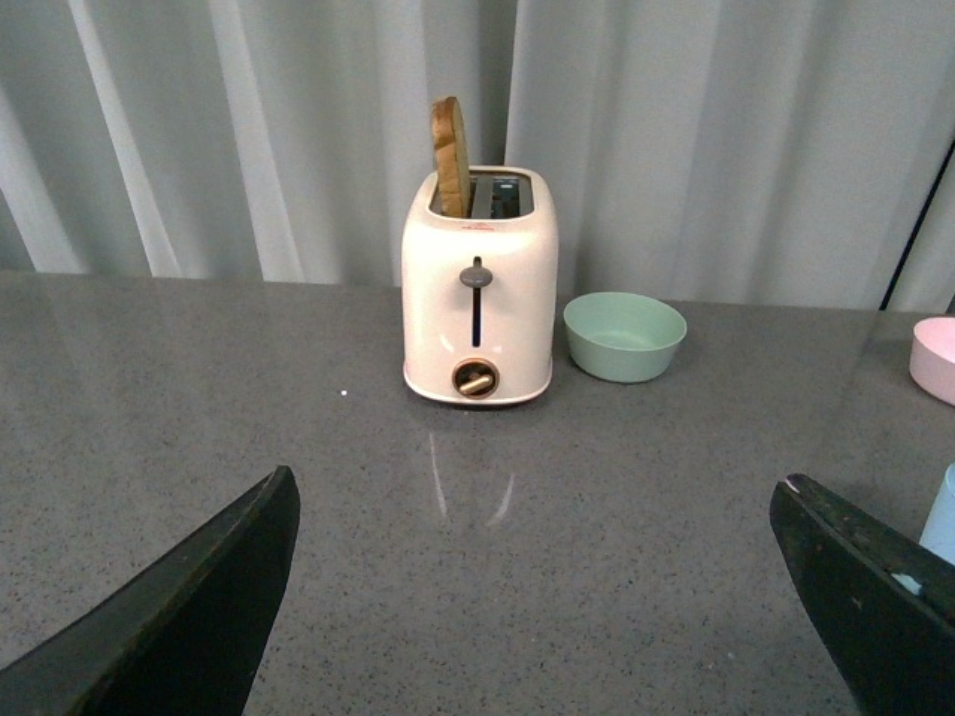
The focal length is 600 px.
### What are the coordinates, in cm, of the brown slice in a camera-centered frame with axes x right, y down, z forward?
-2.6, -21.0, 48.8

### Identify the toaster and give its position relative to the camera as x, y, z in cm, using the axes x right, y down, z forward.
0.2, -6.7, 43.9

